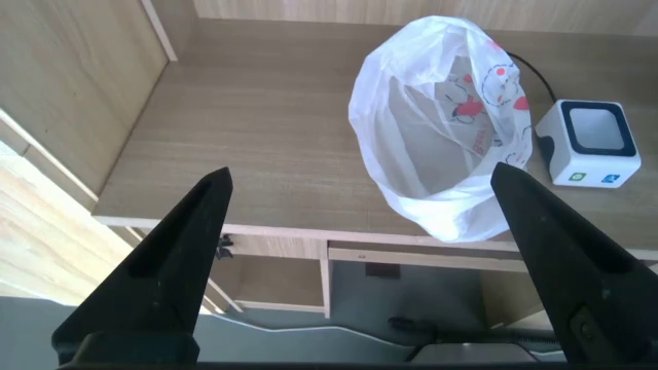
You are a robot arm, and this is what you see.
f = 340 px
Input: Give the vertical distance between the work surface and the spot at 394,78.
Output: 0.035 metres
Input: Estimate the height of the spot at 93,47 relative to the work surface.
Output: 0.122 metres
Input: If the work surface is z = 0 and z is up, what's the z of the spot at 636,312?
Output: 0.326 metres
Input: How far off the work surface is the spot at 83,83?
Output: 0.106 metres
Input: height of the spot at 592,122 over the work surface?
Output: 0.060 metres
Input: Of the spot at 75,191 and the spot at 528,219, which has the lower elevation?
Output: the spot at 75,191
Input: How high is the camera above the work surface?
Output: 0.398 metres
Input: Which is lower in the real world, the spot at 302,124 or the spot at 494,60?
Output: the spot at 302,124
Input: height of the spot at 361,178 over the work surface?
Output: 0.000 metres
